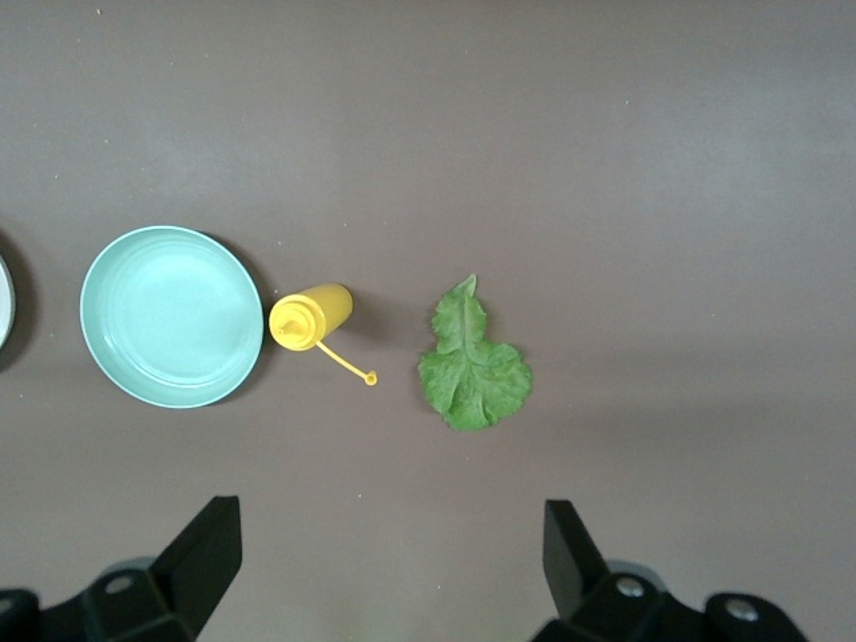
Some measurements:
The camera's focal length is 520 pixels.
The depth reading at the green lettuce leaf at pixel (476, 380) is 56.6 cm.
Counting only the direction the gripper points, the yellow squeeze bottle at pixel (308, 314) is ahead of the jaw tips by 26.2 cm.
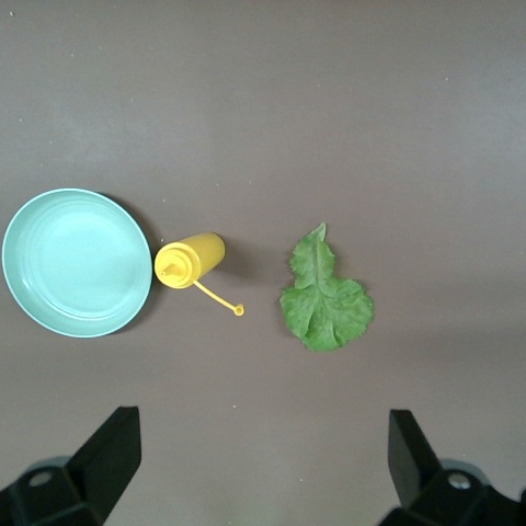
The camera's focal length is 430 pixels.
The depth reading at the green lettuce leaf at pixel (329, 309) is 56.5 cm.
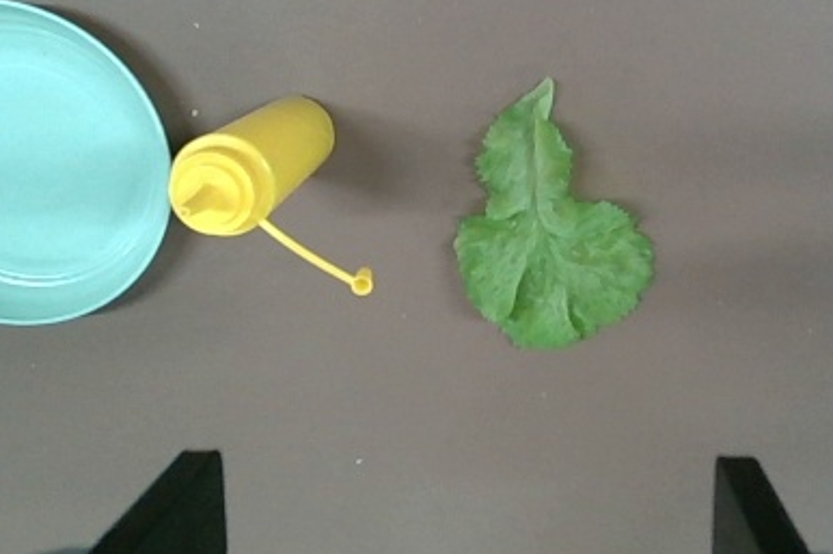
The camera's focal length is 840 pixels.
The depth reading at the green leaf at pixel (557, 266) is 52.1 cm.
